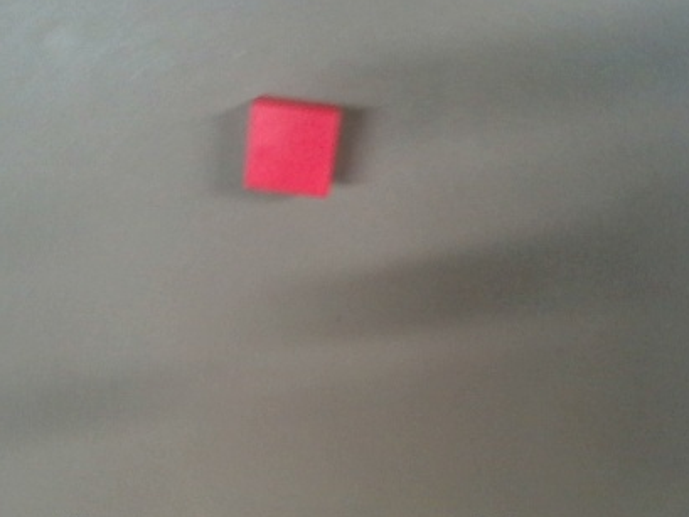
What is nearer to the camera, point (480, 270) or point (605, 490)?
point (480, 270)

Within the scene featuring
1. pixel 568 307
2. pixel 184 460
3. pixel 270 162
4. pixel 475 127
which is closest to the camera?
pixel 270 162

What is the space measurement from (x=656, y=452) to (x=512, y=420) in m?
0.08

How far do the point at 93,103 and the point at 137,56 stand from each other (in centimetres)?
2.9

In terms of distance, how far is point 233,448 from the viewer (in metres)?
0.35

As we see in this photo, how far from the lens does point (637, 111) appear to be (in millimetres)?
299

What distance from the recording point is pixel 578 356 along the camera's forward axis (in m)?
0.33

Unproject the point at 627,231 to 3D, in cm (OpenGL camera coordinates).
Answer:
(13.4, 1.2, -31.4)

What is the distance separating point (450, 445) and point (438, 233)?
0.388ft

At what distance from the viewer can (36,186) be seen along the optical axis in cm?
30.4

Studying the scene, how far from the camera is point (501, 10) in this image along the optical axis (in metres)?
0.29

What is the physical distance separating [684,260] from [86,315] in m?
0.29

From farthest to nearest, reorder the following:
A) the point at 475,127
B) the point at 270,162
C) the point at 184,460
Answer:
the point at 184,460
the point at 475,127
the point at 270,162

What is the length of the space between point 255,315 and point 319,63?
0.12 meters

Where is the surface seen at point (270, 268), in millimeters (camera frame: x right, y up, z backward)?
(-36, -5, -318)

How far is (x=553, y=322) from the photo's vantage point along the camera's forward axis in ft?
1.07

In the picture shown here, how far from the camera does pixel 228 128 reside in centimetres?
29.8

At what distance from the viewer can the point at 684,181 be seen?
1.009ft

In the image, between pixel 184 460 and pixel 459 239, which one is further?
pixel 184 460

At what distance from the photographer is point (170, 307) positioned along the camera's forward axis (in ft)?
1.06

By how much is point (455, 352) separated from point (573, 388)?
66 mm

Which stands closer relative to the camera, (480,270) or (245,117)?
(245,117)

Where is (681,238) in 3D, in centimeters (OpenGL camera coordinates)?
(16.0, 0.9, -31.5)
